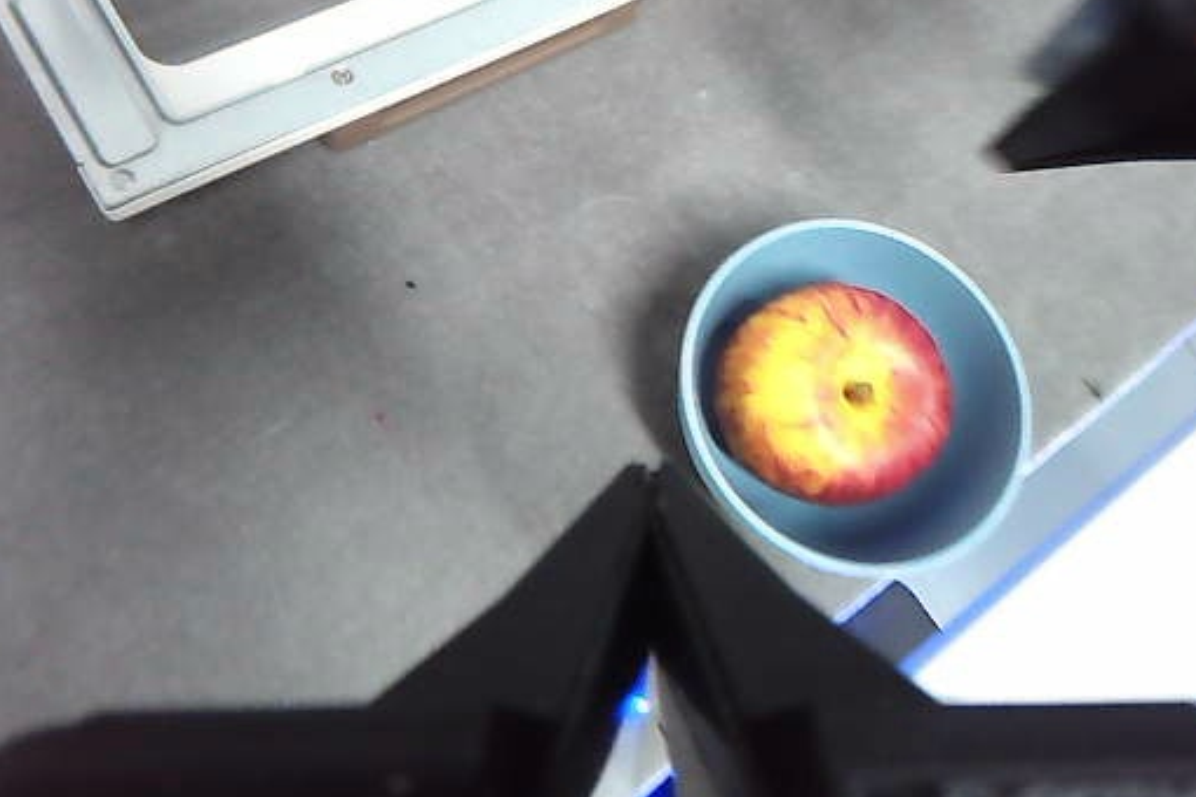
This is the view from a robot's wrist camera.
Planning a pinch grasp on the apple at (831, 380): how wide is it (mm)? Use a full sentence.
The physical width of the apple at (831, 380) comes out to 77 millimeters.

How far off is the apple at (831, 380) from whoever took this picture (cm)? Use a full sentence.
The apple at (831, 380) has a depth from the camera of 34 centimeters.

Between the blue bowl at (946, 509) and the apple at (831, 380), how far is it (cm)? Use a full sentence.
The estimated distance from the blue bowl at (946, 509) to the apple at (831, 380) is 6 centimeters.

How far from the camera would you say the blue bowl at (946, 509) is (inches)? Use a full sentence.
The blue bowl at (946, 509) sits 14 inches from the camera.

